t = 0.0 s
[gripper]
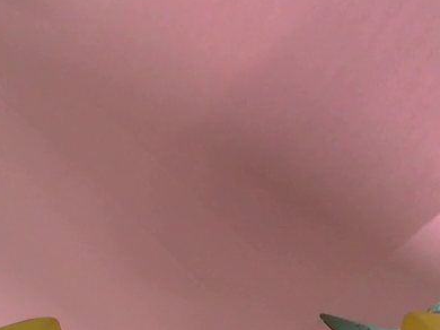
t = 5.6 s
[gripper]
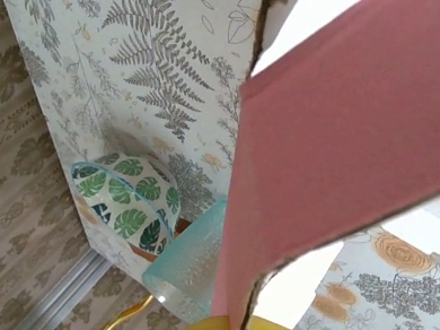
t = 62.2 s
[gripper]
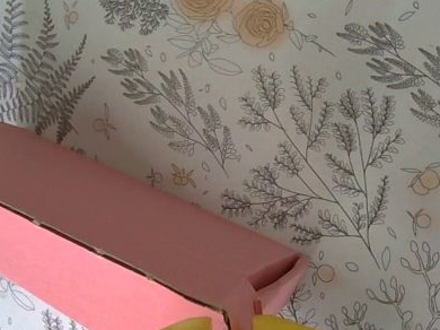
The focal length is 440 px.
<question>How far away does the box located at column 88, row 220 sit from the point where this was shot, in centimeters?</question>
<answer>about 13.0 cm</answer>
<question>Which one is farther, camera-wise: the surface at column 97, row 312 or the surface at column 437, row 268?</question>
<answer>the surface at column 437, row 268</answer>
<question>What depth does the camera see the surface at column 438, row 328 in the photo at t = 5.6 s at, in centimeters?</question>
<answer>about 34.3 cm</answer>
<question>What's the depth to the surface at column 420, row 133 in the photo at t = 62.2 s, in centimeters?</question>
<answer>about 21.5 cm</answer>
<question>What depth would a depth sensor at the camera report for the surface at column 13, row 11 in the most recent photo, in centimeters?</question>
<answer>about 30.2 cm</answer>
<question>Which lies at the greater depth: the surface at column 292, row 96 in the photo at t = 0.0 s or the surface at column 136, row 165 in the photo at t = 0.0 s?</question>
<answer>the surface at column 136, row 165 in the photo at t = 0.0 s</answer>
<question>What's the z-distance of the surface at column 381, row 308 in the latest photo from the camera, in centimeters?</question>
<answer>about 21.7 cm</answer>
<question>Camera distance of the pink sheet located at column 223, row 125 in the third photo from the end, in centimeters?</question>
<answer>about 16.5 cm</answer>
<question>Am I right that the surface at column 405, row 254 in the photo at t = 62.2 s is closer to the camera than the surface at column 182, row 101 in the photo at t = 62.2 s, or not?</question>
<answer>yes</answer>
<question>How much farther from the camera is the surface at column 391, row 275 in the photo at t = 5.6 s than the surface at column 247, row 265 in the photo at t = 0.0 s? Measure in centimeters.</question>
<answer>15.5 cm</answer>
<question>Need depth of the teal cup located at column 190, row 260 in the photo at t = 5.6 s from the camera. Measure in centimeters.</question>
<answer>about 34.1 cm</answer>
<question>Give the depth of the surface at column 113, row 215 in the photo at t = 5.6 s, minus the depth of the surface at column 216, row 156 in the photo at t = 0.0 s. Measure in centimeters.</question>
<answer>29.8 cm</answer>
